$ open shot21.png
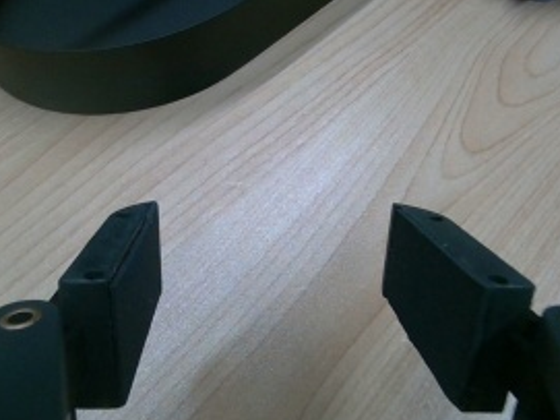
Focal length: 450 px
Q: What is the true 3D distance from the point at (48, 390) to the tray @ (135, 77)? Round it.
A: 14 cm
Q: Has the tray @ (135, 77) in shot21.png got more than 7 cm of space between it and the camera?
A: Yes
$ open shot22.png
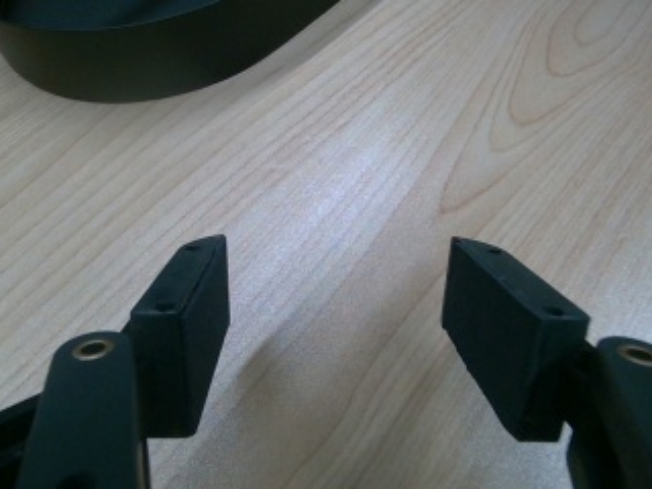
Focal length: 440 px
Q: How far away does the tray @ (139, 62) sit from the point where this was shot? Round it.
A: 15 cm
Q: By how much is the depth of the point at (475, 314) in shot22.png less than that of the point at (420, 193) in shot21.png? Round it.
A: 7 cm
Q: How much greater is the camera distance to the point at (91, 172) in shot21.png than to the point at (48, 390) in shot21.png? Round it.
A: 11 cm
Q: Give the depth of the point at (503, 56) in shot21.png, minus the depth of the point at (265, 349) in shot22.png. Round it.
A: 8 cm
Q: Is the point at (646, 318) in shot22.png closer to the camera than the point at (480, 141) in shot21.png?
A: Yes
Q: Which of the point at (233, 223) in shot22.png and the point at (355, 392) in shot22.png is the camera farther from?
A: The point at (233, 223) in shot22.png
